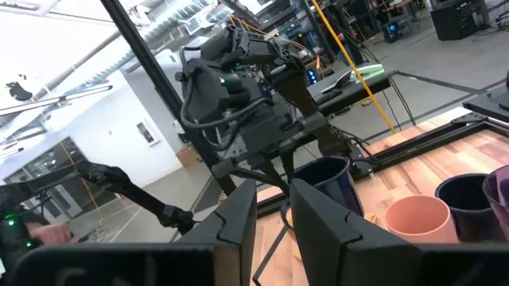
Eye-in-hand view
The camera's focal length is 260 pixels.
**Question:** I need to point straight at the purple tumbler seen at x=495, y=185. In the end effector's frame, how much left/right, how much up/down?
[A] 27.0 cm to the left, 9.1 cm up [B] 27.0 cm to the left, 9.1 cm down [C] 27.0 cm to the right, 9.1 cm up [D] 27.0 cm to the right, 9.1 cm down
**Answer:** D

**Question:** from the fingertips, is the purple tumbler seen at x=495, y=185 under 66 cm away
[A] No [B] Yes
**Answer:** B

